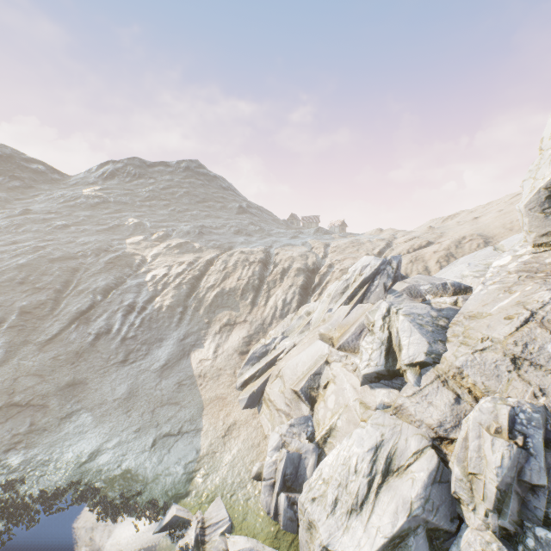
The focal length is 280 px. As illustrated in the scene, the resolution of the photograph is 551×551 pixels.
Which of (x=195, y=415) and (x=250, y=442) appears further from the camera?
(x=195, y=415)

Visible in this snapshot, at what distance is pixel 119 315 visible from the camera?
32.0m

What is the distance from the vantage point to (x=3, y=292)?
33688mm

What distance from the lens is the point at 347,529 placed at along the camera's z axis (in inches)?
398

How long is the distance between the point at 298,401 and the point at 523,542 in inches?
463

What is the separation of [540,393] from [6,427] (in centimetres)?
3107

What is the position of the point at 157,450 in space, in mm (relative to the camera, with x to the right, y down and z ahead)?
(-7788, 11526, 18125)

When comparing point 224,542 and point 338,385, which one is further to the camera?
point 338,385

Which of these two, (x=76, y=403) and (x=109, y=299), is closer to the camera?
(x=76, y=403)

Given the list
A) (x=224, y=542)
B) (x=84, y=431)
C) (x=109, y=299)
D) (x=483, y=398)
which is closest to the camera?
(x=483, y=398)

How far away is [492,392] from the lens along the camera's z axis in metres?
11.1

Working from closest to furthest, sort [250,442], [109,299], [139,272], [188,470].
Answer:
[188,470] → [250,442] → [109,299] → [139,272]

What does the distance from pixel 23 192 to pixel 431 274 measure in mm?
101478

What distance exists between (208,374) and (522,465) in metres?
21.8

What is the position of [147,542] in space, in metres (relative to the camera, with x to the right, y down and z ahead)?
(-5.92, 12.37, 12.75)

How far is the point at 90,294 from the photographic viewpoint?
35.1 meters

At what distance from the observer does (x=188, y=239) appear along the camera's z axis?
56.8 m

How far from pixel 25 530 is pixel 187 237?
164 feet

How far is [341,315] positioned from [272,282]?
1645 centimetres

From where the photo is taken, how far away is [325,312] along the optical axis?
24781 mm

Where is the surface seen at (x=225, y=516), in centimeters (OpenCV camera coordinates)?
(-241, 1177, 1342)

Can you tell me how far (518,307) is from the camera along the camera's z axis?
12656mm

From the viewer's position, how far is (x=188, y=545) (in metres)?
11.8
